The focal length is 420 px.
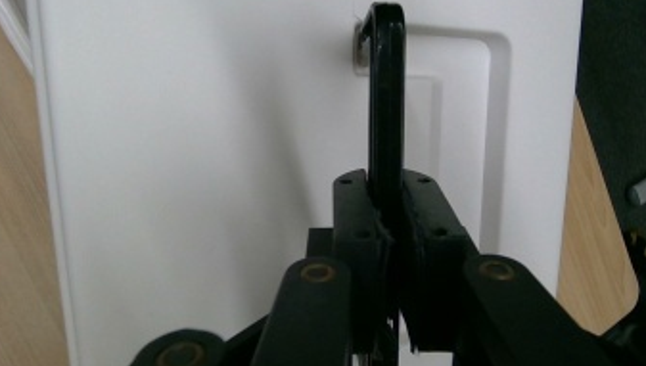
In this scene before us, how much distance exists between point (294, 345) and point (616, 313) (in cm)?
53.8

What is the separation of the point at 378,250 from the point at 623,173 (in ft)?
5.141

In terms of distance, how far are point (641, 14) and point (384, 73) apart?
1711 millimetres

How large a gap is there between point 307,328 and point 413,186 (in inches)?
1.98

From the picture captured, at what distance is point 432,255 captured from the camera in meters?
0.075

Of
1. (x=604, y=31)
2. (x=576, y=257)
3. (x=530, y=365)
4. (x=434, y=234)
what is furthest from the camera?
(x=604, y=31)

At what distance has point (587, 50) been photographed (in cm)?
125.5

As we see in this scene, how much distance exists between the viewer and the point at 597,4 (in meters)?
1.265

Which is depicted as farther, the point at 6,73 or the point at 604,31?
the point at 604,31

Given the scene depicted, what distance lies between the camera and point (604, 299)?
450mm

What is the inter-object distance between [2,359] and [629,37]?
170.4 cm

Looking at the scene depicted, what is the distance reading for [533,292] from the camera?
64 millimetres

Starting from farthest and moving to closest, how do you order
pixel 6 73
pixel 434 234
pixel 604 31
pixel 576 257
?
1. pixel 604 31
2. pixel 576 257
3. pixel 6 73
4. pixel 434 234

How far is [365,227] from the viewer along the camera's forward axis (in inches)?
3.26

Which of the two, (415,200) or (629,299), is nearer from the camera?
(415,200)

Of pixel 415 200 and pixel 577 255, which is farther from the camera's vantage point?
pixel 577 255

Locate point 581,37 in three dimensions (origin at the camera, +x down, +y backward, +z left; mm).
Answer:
(-458, -1249, -813)

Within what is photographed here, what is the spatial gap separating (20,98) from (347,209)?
0.967 ft

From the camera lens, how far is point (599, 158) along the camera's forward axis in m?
1.272

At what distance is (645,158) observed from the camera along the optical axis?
133.2cm

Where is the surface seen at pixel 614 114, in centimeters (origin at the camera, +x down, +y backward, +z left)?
(-22.4, -129.0, -94.7)

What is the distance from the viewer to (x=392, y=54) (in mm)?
88

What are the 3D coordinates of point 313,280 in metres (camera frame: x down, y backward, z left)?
(0.016, -0.070, 0.002)
